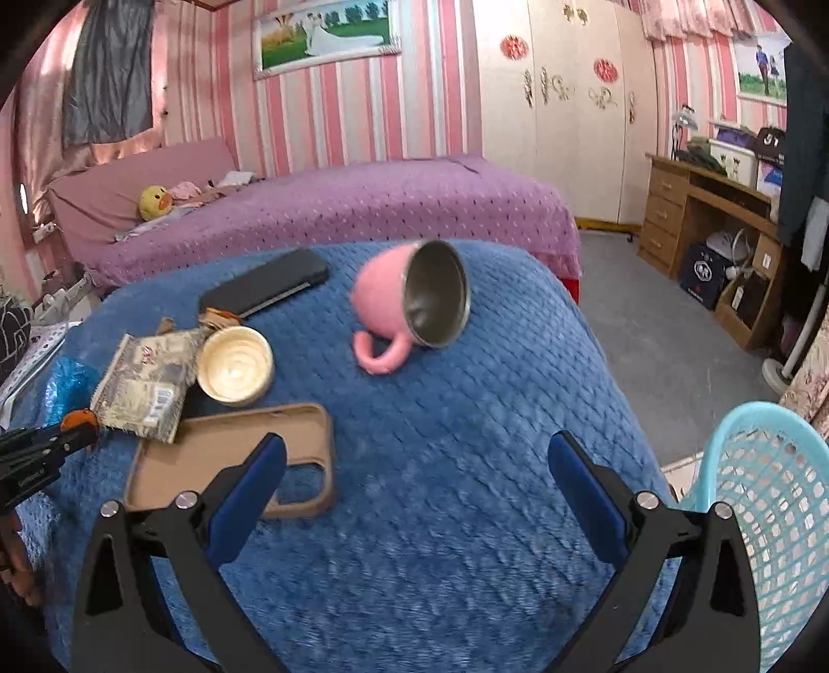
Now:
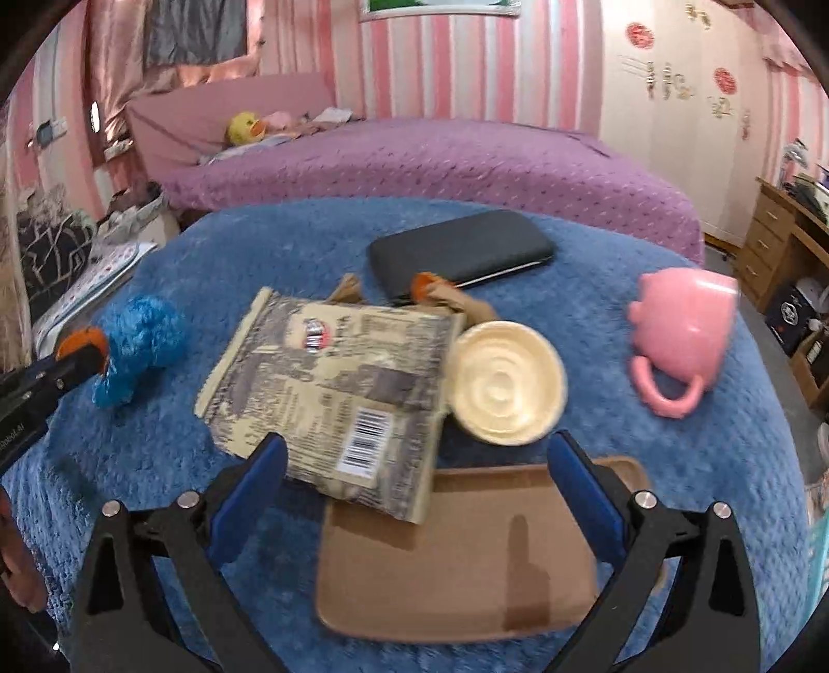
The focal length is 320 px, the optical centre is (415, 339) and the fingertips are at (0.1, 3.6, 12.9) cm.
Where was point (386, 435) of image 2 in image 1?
[168, 401]
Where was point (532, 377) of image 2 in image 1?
[254, 360]
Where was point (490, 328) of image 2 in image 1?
[226, 333]
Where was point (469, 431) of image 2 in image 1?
[210, 396]
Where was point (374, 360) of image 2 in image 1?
[169, 362]
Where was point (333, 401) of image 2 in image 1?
[147, 387]
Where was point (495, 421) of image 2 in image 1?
[229, 390]
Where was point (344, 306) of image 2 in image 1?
[161, 336]
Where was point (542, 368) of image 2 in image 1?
[258, 352]
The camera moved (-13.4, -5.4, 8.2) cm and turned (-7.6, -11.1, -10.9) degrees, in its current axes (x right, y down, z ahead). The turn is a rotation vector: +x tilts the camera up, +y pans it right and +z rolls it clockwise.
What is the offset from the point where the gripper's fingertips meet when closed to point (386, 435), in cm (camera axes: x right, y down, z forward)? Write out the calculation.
In image 1: (168, 401)
Lens distortion: too large to triangulate
Depth: about 12.9 cm
Right of the camera = (x - centre x) * depth / focal length = (386 - 415) * 12.9 / 320 = -1.2 cm
Down from the camera = (y - centre y) * depth / focal length = (435 - 339) * 12.9 / 320 = 3.9 cm
From the fingertips = (right, down, depth) - fingertips = (-1.2, 3.9, 12.9) - (0.1, 3.6, 12.9) = (-1.3, 0.3, 0.0) cm
Between the fingers? yes
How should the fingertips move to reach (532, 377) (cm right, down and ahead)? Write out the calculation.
In image 1: (254, 360)
Lens distortion: too large to triangulate
Depth: about 15.1 cm
Right of the camera: about 5.8 cm
Down from the camera: about 1.8 cm
From the fingertips = (right, down, depth) - fingertips = (5.8, 1.8, 15.1) - (0.1, 3.6, 12.9) = (5.7, -1.8, 2.2) cm
Between the fingers? no
